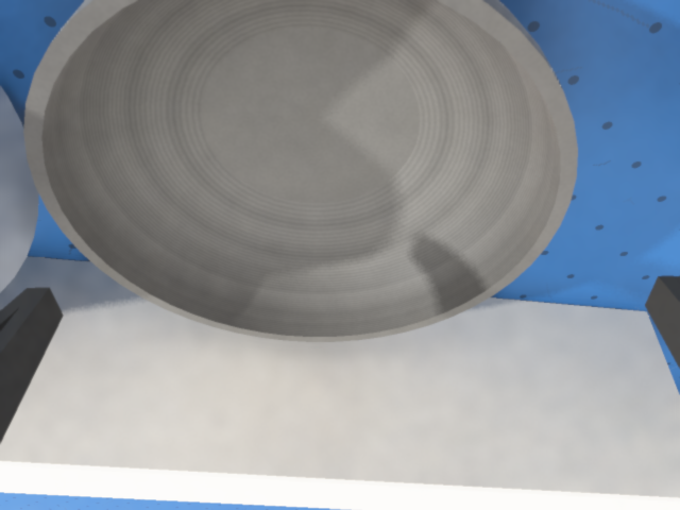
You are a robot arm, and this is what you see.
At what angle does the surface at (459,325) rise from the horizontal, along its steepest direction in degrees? 90°
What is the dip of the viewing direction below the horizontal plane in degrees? 38°
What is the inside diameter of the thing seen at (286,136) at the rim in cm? 9.8 cm
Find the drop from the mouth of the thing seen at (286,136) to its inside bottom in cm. 2.8 cm
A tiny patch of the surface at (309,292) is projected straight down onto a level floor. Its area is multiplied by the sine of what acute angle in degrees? 32°
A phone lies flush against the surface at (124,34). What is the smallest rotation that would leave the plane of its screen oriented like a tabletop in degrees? 45°
